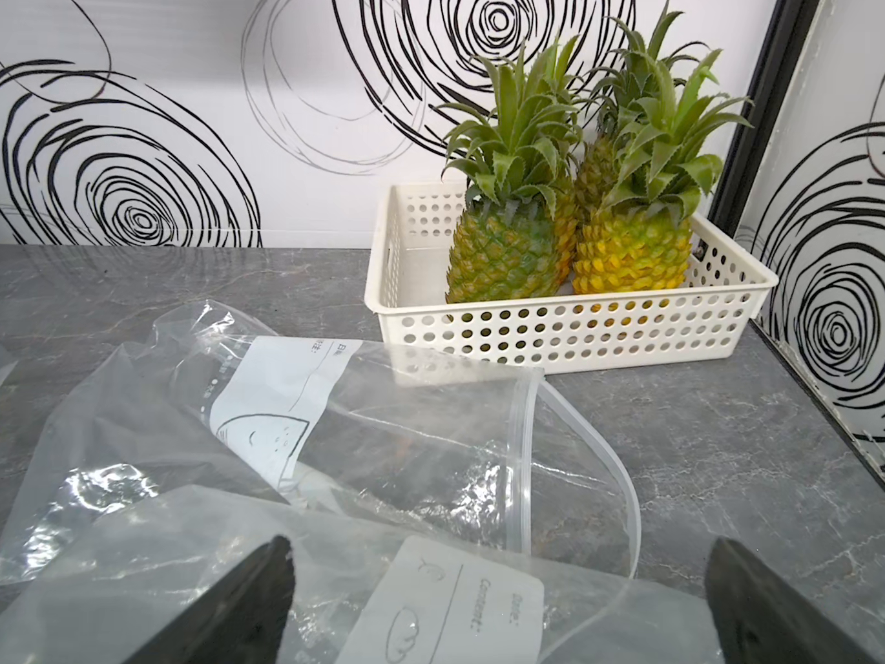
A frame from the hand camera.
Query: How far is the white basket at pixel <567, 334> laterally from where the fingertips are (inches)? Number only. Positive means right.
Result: 2.1
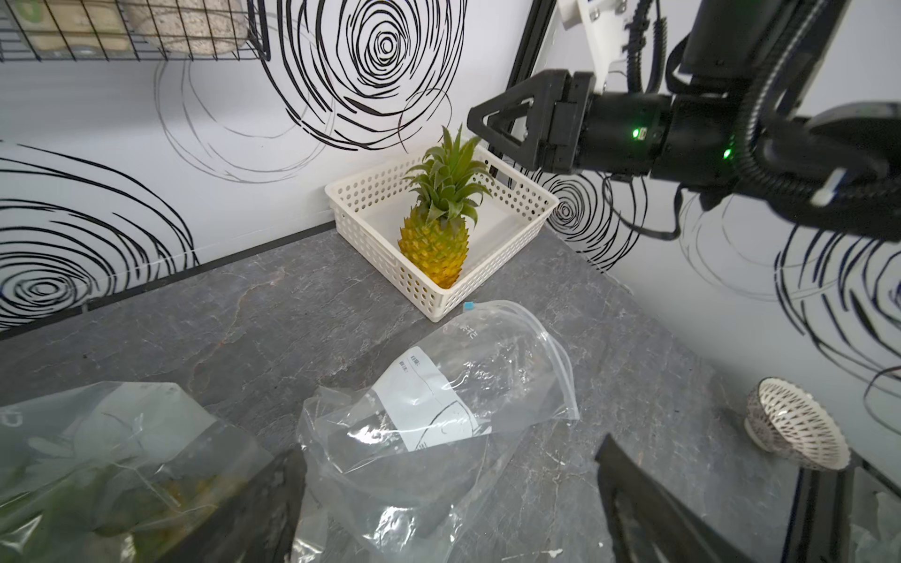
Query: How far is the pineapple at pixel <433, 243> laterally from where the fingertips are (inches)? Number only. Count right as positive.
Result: -0.7
